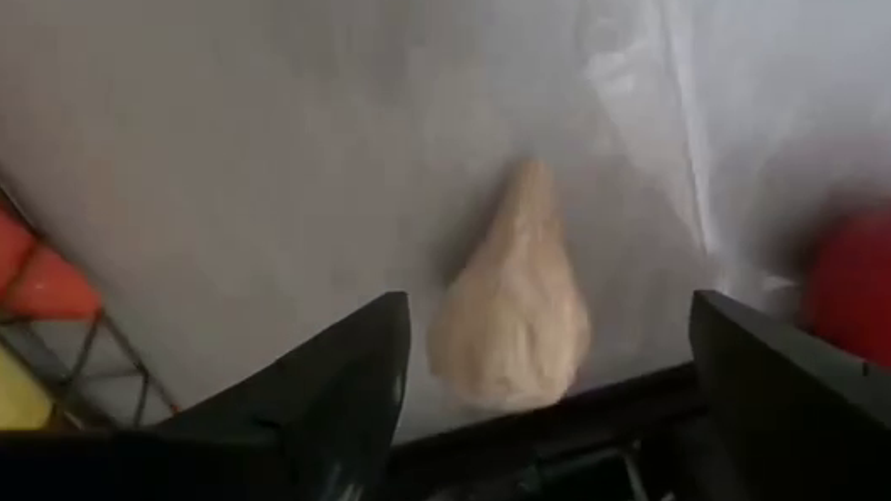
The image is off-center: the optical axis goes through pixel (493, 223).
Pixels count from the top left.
[request] where's the toy garlic bulb relative to the fingertips? xyz in inches, axes x right, y down, z forward
[reply] (-0.3, 0.2, 1.4)
